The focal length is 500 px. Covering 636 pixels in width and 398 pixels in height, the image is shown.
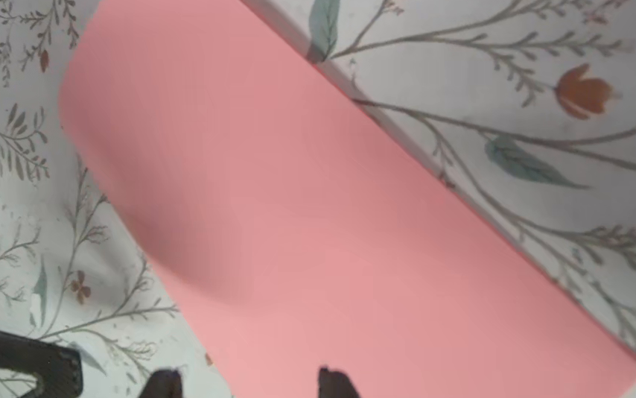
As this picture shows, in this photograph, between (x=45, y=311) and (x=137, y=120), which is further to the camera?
(x=45, y=311)

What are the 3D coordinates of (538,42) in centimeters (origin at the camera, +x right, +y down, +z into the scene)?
(5.5, -3.8, 13.0)

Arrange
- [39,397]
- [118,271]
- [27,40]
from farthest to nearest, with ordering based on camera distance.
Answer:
[27,40], [118,271], [39,397]

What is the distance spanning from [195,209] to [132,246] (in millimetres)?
42

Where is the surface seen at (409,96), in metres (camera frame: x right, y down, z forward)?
(0.025, -0.029, 0.147)

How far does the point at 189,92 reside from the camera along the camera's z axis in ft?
0.603

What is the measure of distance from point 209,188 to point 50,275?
0.378 feet

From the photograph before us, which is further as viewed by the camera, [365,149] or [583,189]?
[365,149]

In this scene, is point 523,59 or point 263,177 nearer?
point 523,59

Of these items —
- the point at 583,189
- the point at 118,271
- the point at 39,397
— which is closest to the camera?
the point at 583,189

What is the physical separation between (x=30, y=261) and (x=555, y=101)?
0.802 ft

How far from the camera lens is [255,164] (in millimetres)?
173

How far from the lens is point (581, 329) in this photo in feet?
0.440

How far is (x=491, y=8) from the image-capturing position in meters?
0.133

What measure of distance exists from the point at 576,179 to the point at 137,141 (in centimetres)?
15.4

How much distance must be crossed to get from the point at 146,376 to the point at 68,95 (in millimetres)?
122

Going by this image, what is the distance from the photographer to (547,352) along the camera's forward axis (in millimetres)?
138

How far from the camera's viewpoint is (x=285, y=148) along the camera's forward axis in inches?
6.58

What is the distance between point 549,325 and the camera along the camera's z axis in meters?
0.137

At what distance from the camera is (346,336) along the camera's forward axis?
16.3cm

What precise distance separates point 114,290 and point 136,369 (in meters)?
0.032

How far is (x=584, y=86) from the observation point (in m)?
0.127

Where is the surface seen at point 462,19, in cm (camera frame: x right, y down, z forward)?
(3.9, -4.6, 13.7)
